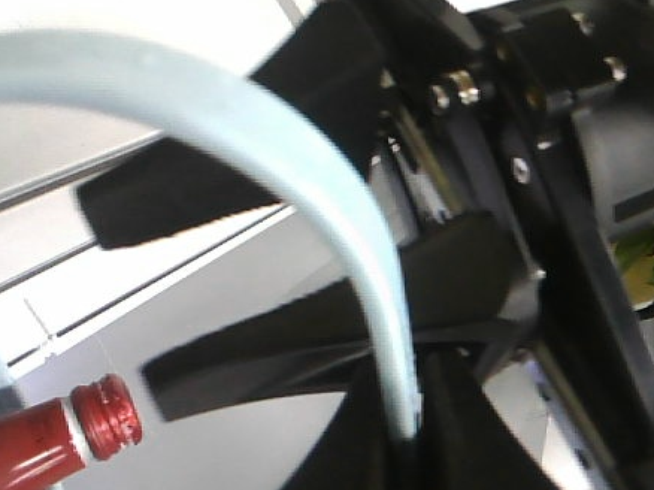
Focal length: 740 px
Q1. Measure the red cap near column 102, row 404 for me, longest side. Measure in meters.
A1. Roughly 0.026 m

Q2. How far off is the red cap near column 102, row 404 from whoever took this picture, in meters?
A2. Roughly 0.274 m

